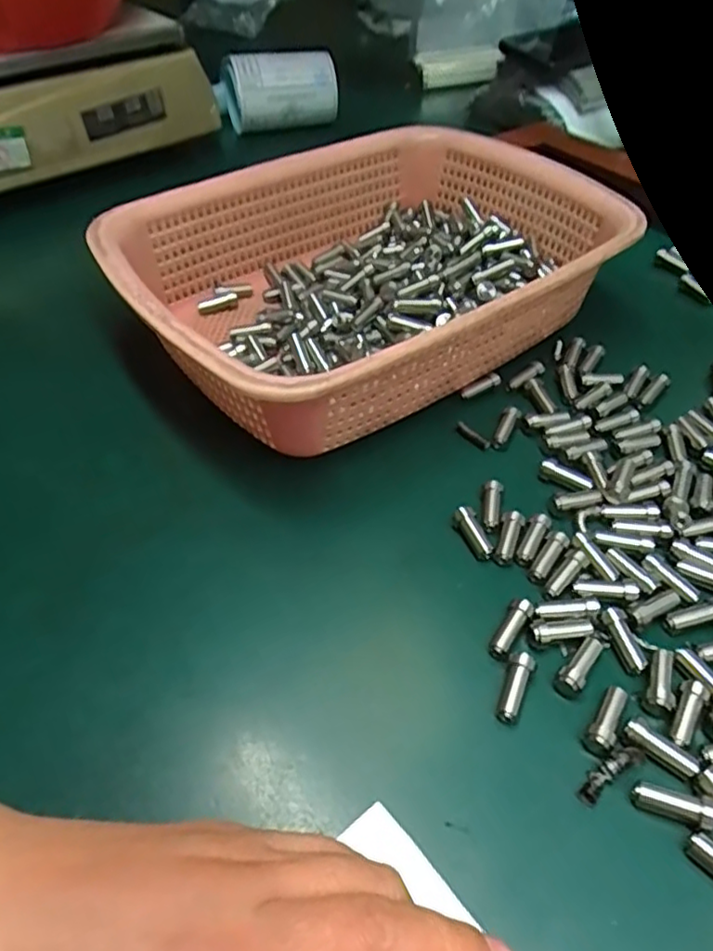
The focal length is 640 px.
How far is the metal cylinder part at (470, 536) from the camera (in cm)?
30.9
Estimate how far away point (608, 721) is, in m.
0.241
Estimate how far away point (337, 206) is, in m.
0.372
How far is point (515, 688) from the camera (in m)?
0.249
